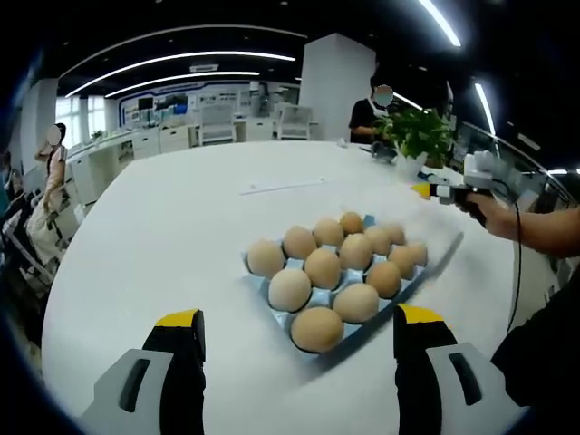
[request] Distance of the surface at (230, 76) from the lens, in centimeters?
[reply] 439 centimeters
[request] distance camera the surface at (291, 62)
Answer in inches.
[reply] 171 inches
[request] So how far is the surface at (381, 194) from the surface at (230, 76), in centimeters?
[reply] 624 centimeters
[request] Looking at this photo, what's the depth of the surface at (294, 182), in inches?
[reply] 20 inches
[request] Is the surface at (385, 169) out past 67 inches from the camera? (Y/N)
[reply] N
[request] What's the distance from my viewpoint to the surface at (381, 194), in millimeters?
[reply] 504 millimeters
